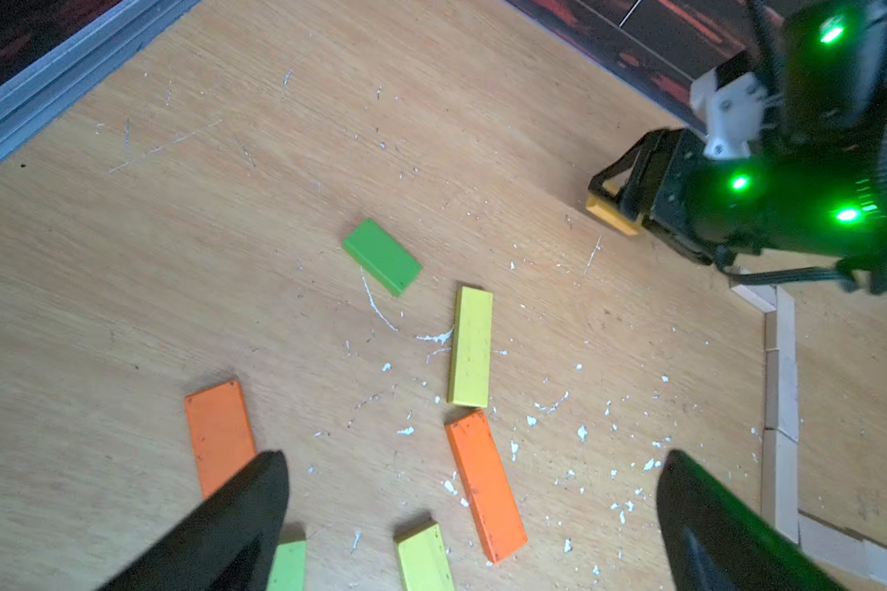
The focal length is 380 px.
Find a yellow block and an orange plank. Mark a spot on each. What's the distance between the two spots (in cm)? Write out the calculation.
Yellow block: pixel (471, 347), depth ≈ 30.7 cm
Orange plank: pixel (494, 509), depth ≈ 26.9 cm
Difference across the image ≈ 9.9 cm
Depth difference = 30.7 - 26.9 = 3.8 cm
Distance = √(difference across the image² + depth difference²) = √(9.9² + 3.8²) = 10.6 cm
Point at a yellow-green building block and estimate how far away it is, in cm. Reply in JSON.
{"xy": [289, 561], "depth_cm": 21.9}
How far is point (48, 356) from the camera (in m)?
0.22
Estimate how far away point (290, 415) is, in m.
0.26
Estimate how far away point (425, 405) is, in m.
0.29
